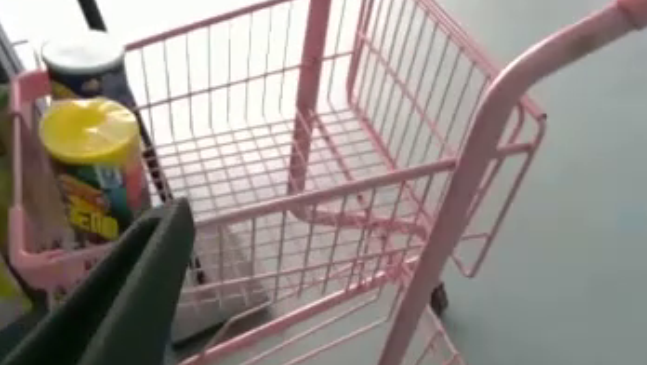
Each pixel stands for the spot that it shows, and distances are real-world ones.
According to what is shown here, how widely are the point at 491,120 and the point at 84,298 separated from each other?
437mm

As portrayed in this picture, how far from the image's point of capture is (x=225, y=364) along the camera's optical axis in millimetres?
1231

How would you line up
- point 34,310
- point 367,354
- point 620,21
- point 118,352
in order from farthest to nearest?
point 367,354 → point 34,310 → point 620,21 → point 118,352

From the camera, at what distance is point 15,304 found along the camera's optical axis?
2.369ft

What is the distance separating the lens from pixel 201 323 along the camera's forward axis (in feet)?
4.274

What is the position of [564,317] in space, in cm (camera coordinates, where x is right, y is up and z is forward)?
(55.0, -30.9, 132.5)

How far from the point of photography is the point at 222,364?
48.40 inches

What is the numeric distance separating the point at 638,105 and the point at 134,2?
182.2 centimetres

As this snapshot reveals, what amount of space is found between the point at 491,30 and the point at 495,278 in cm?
116.9

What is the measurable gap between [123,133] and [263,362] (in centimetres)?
88.1

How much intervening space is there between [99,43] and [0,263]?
0.285 meters

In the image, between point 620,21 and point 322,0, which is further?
point 322,0

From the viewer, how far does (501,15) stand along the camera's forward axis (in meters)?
2.327

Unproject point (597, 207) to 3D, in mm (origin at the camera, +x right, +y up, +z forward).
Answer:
(723, -67, 1547)

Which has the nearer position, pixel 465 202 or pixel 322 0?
pixel 465 202

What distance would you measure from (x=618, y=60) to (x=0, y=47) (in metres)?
1.833

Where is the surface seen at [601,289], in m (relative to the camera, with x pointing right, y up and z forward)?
(0.658, -0.254, 1.371)

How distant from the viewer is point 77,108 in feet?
1.590

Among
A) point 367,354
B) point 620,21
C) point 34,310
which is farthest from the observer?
point 367,354

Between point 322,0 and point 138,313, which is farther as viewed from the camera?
point 322,0

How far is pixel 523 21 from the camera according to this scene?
7.497ft

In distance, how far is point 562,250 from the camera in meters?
1.457

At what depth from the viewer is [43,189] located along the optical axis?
655 mm
